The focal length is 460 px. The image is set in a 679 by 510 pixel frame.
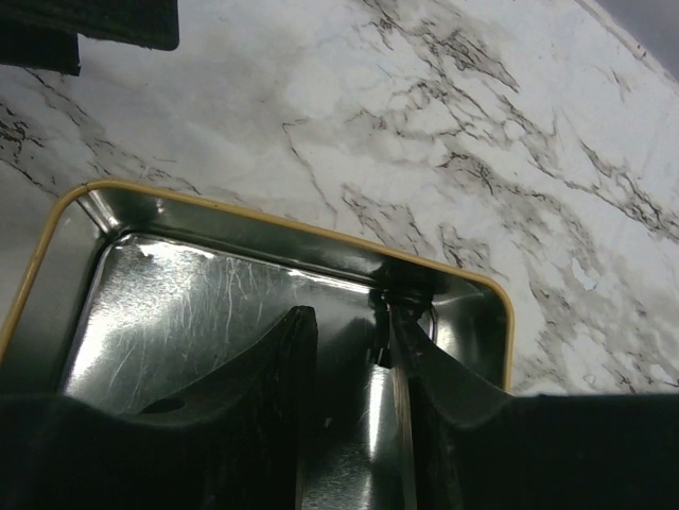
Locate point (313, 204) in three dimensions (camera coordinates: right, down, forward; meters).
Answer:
(-0.009, -0.018, 0.169)

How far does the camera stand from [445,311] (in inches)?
6.55

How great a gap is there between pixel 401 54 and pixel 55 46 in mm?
126

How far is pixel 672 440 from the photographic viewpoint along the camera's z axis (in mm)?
30

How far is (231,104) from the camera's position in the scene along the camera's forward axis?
16.8cm

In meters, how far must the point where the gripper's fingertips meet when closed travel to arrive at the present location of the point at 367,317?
0.014

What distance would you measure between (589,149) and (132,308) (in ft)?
0.675

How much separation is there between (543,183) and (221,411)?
7.09 inches

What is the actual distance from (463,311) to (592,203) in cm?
9.5

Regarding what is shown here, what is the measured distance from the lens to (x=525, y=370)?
17.9 centimetres

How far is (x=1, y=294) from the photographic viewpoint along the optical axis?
0.138m

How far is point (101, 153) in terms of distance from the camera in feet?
0.502

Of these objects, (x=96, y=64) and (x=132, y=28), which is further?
(x=96, y=64)

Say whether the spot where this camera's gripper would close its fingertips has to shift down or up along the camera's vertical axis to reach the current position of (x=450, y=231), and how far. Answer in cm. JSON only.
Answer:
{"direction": "up", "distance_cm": 2.9}

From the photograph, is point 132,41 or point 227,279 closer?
point 132,41

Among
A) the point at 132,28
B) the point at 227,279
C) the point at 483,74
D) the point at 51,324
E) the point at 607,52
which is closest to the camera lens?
the point at 132,28

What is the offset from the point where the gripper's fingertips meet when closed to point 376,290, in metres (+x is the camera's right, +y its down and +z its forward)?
(0.009, -0.007, 0.016)

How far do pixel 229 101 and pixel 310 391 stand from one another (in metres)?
0.105

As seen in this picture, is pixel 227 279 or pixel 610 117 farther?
pixel 610 117

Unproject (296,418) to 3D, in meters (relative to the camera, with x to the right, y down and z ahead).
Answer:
(-0.010, 0.038, 0.109)

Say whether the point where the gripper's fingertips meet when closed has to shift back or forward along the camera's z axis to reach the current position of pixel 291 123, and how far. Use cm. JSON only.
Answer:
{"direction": "forward", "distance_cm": 2.4}

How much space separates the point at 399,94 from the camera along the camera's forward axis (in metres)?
0.189

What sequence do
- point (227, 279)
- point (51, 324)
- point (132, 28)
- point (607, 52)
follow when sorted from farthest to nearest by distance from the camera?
point (607, 52) > point (227, 279) > point (51, 324) > point (132, 28)

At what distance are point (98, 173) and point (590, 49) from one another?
231 mm

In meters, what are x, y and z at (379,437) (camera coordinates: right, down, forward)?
(0.013, 0.061, 0.153)

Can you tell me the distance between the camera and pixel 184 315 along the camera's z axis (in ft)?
0.492

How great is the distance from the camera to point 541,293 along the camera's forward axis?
0.617 ft
